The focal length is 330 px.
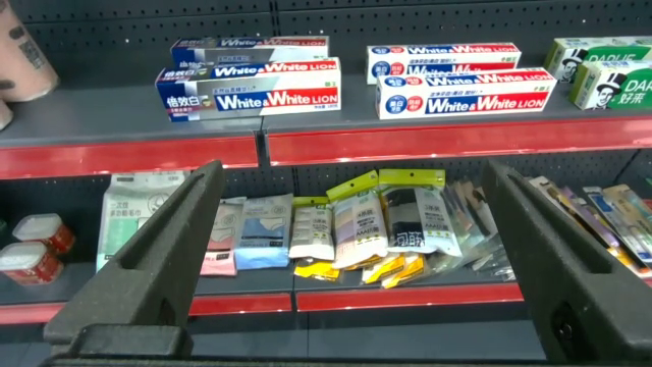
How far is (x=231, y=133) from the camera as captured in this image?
1.384 ft

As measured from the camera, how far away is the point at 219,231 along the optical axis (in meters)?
0.785

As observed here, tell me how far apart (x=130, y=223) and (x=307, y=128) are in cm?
54.4

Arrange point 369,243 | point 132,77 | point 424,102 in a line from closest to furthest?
1. point 424,102
2. point 132,77
3. point 369,243

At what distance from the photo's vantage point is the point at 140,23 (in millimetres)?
608

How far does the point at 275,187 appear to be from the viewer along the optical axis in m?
0.869

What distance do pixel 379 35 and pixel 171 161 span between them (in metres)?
0.436

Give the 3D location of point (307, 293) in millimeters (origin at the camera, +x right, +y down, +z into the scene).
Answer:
(-36, 232, 719)

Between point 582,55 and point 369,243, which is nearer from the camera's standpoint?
point 582,55

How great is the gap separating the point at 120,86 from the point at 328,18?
36.8 centimetres

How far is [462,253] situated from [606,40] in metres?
0.422

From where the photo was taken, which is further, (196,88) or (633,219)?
(633,219)

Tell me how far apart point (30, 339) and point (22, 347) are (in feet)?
0.068

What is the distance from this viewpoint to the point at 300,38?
0.490m

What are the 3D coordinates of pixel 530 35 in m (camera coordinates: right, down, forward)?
(0.379, -0.274, 0.617)

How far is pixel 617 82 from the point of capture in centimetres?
40.5

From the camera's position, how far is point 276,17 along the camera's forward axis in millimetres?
610

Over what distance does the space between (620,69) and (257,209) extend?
2.275 ft

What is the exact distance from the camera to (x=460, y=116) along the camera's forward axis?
16.39 inches

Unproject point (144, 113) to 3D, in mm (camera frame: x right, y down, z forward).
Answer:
(-247, -97, 463)

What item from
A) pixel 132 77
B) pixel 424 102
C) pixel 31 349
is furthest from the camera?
pixel 31 349

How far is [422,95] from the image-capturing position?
397mm
